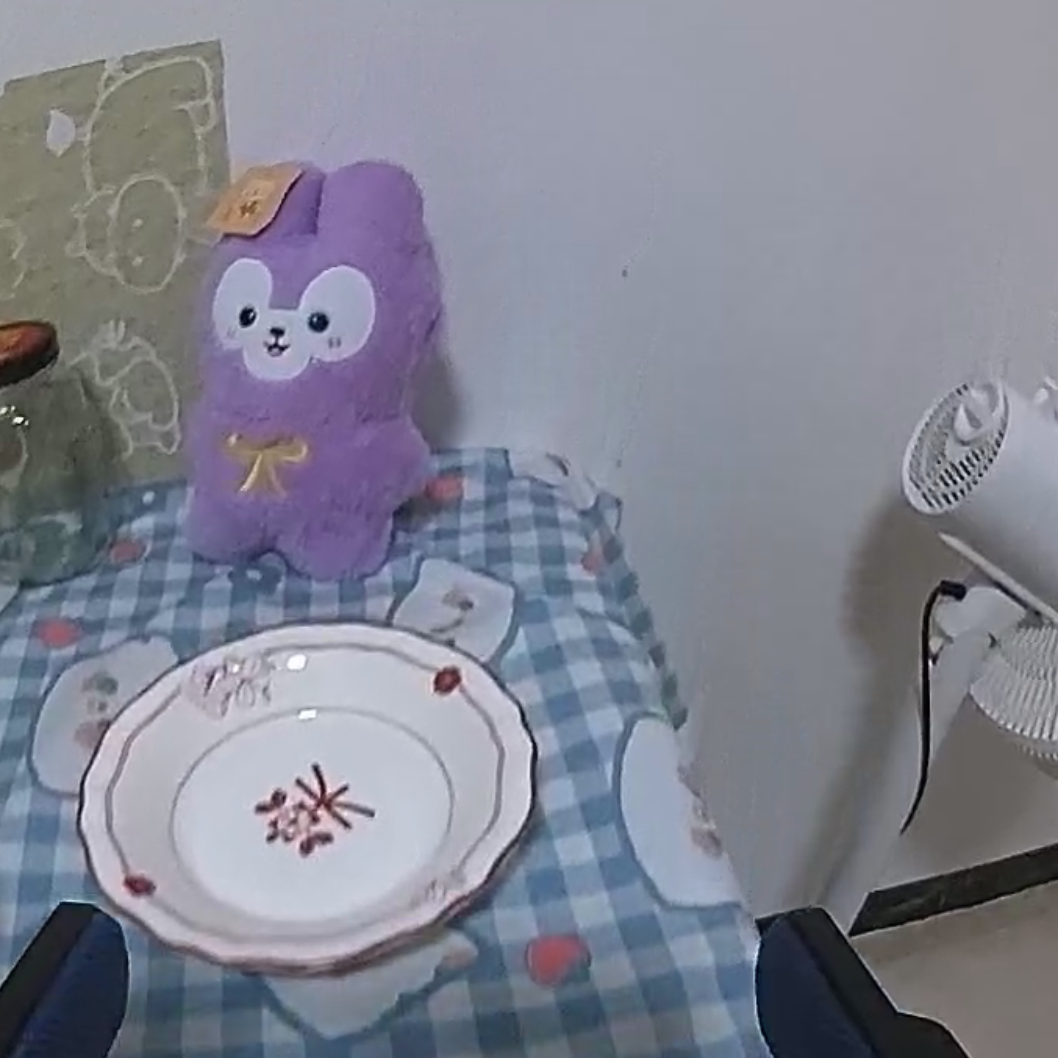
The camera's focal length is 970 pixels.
Left or right: which direction should I push the purple plush toy to close its gap with the photo's centre line? Right
If you guide a person facing the camera toward the purple plush toy by clock directions, with 12 straight ahead, is it closer to 9 o'clock or 3 o'clock? 3 o'clock
